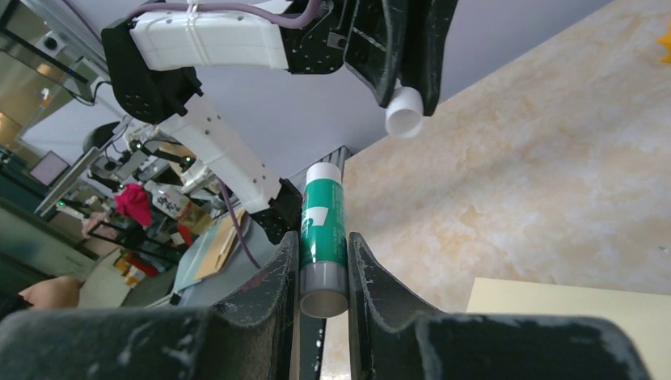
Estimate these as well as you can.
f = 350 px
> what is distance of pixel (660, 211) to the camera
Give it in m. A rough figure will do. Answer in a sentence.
In this image, the depth of pixel (660, 211) is roughly 0.32 m.
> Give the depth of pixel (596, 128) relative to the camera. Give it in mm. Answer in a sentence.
Relative to the camera, pixel (596, 128) sits at a depth of 431 mm.
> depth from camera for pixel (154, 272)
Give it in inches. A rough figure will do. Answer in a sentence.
Pixel (154, 272) has a depth from the camera of 145 in.
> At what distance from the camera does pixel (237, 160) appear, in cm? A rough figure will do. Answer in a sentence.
The z-distance from the camera to pixel (237, 160) is 52 cm.
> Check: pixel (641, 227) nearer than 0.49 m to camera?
Yes
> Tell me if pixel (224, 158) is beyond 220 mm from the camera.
Yes
